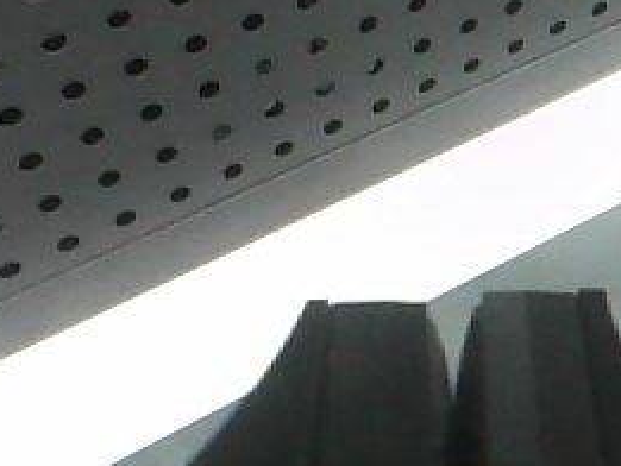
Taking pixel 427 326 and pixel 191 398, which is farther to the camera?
pixel 191 398

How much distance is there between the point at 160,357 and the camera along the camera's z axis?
34.7 centimetres

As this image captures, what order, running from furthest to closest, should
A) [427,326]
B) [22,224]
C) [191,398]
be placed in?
1. [191,398]
2. [22,224]
3. [427,326]

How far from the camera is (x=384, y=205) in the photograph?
1.192 ft

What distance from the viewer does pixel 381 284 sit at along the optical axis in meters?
0.356

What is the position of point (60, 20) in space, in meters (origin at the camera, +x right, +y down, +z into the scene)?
(-0.058, -0.050, 0.281)

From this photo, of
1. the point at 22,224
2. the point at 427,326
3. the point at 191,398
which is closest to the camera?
the point at 427,326

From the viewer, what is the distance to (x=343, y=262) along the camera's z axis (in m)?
0.357

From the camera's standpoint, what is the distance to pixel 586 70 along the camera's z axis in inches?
14.64

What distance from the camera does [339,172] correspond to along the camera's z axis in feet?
1.157

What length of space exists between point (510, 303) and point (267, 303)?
0.818ft

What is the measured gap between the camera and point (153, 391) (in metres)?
0.344

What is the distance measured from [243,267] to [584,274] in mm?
1104

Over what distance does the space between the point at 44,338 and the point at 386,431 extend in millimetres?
270

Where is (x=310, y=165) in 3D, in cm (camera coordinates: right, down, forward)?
(0.0, -2.0, 34.5)

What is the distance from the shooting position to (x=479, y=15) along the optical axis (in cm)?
33.4

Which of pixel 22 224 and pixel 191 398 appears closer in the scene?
pixel 22 224

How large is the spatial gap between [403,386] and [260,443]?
0.013 meters

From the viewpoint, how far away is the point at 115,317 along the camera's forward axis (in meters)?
0.350

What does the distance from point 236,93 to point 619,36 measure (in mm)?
133

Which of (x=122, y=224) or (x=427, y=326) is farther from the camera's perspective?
(x=122, y=224)

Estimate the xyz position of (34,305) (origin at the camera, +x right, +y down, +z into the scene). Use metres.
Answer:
(-0.074, 0.019, 0.336)

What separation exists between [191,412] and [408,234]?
0.264ft
